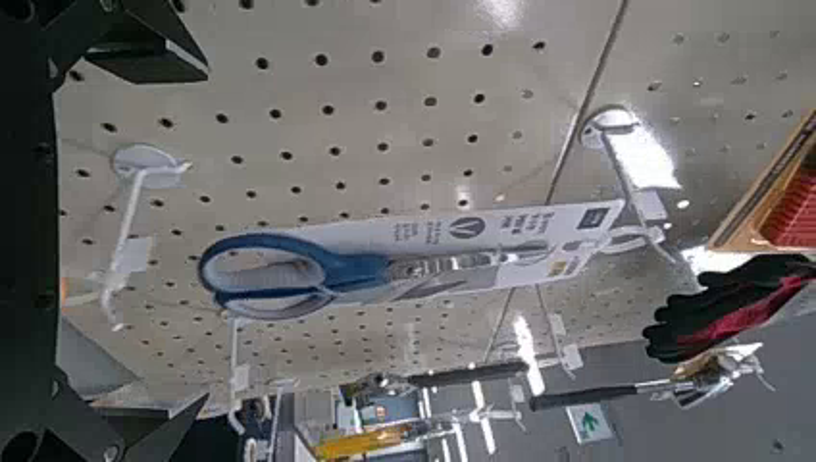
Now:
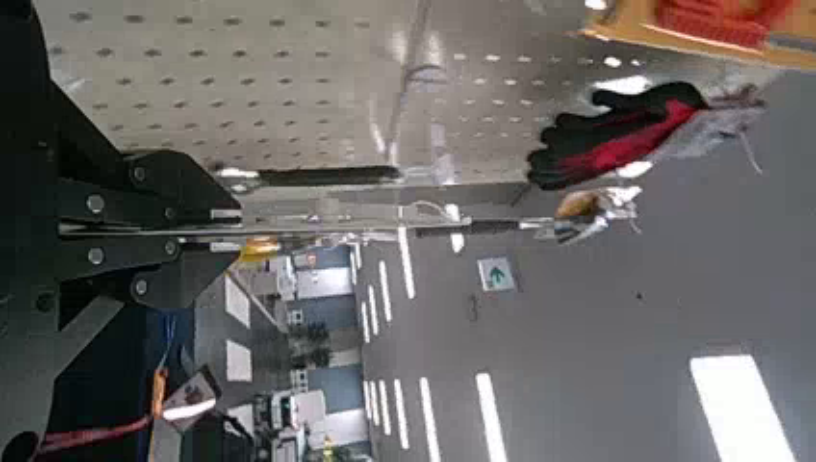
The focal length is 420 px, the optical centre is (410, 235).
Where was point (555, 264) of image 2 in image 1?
[657, 407]
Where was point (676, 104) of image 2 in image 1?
[786, 276]
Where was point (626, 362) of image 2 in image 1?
out of view
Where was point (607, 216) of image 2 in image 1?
[732, 376]
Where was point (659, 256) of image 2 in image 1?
[787, 394]
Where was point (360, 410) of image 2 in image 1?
out of view
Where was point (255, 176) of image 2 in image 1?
[406, 381]
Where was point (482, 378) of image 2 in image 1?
out of view
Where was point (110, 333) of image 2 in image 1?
out of view
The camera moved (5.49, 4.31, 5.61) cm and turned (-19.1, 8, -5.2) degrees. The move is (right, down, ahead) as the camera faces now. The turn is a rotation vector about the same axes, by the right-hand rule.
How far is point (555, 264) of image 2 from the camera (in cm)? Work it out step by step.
Match in image 1: (657, 407)
Lens distortion: small
With the camera's turn undone = (657, 407) rotated by (19.1, -8, 5.2) degrees = (560, 268)
Shift in x = 560 - 555 = 5 px, too small to triangulate
Estimated depth: about 241.9 cm
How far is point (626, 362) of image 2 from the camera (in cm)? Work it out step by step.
Match in image 1: out of view, so can't triangulate
Estimated depth: about 187.4 cm
